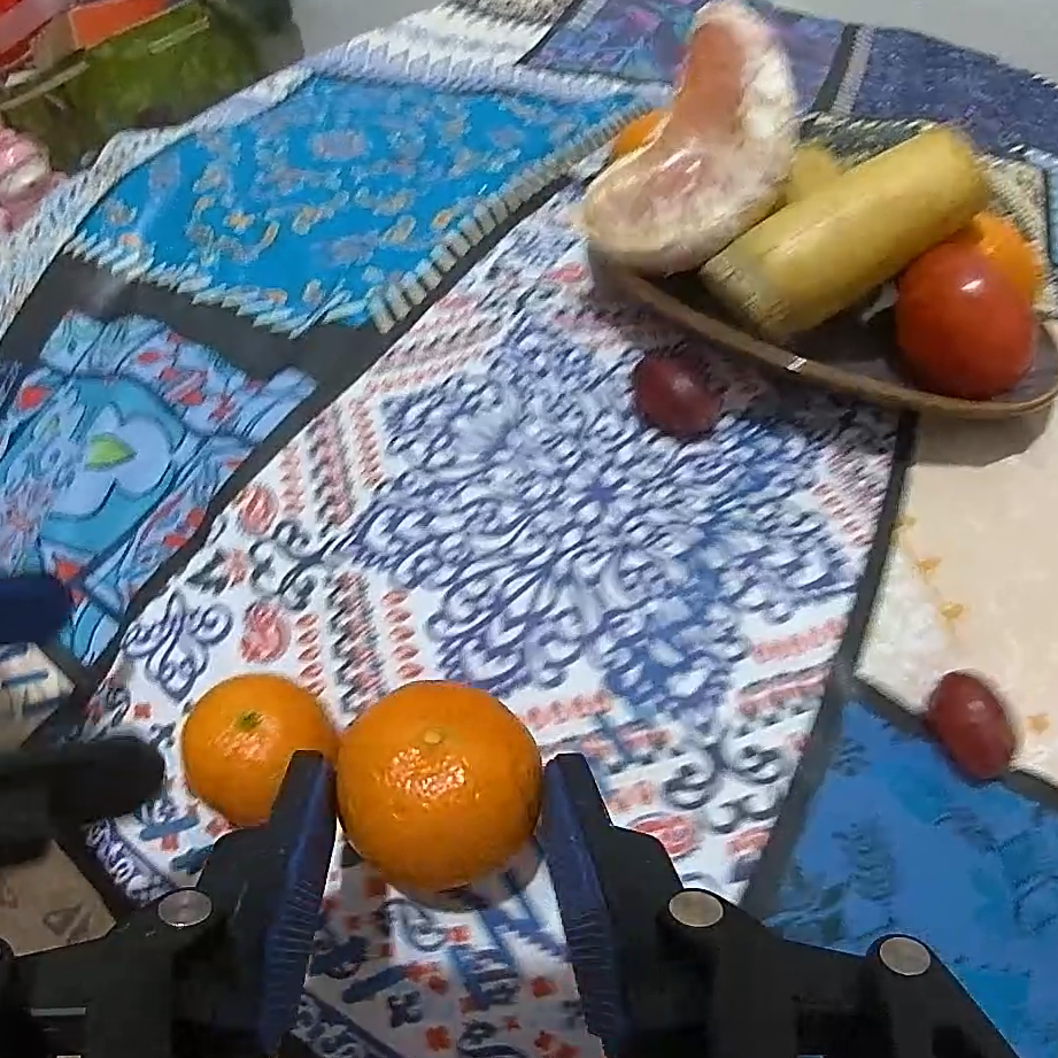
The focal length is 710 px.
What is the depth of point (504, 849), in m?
0.110
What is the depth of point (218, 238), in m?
0.290
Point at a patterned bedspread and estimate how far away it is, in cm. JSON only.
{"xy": [290, 384], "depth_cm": 22.0}
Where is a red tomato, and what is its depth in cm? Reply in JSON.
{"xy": [966, 327], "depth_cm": 15.3}
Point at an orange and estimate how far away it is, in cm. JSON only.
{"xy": [437, 767], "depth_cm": 11.0}
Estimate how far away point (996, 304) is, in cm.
14.7
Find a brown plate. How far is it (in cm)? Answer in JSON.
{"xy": [844, 353], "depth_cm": 19.4}
